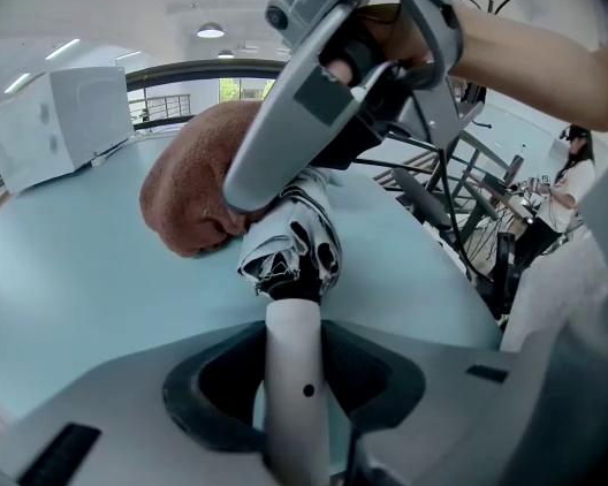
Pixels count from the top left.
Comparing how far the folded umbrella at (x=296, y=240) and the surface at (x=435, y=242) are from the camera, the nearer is the folded umbrella at (x=296, y=240).
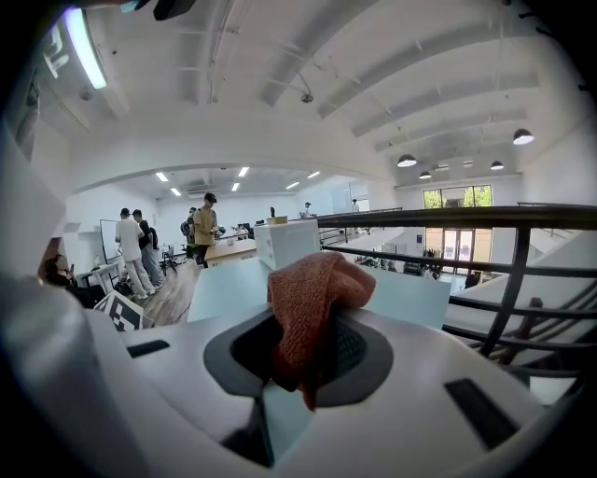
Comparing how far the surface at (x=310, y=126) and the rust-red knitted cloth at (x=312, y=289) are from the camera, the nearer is the rust-red knitted cloth at (x=312, y=289).
